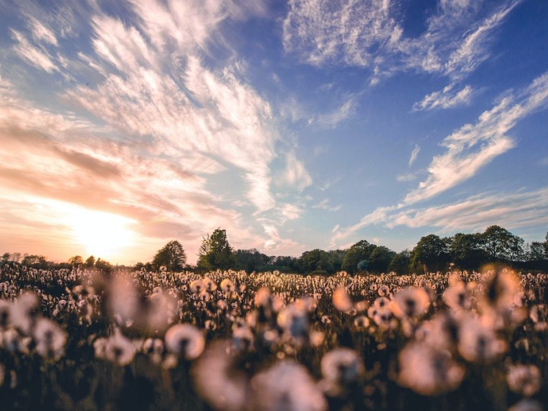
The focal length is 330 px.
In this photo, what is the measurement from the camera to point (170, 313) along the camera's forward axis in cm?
482

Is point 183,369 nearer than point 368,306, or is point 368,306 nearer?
point 183,369

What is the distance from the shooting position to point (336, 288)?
351 inches

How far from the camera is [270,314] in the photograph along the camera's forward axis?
9.85 ft

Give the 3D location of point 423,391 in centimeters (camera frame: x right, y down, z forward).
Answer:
(96, 121, 214)

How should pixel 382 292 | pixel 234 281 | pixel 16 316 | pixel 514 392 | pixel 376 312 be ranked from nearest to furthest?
1. pixel 514 392
2. pixel 16 316
3. pixel 376 312
4. pixel 382 292
5. pixel 234 281

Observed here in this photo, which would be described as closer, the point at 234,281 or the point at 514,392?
the point at 514,392

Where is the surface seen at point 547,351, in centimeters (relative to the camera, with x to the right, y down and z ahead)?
(247, 133, 300)

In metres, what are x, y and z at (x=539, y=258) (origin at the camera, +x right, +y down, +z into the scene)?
(47.30, 9.61, 59.29)

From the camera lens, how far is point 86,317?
16.2 feet

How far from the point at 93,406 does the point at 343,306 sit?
2864mm

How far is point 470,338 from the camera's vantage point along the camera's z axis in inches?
83.4

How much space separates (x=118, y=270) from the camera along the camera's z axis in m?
16.5

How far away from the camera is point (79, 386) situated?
2.73m

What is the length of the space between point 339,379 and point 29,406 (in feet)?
7.84

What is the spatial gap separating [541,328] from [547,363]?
0.94 metres

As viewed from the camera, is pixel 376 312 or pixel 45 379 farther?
pixel 376 312

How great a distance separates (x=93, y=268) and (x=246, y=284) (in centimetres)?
1247

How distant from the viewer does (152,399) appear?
2.52 m

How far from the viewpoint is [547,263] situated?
37584 mm

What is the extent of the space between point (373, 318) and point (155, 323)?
9.32 feet

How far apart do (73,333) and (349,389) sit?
151 inches

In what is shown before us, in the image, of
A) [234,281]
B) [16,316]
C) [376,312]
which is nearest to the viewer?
[16,316]
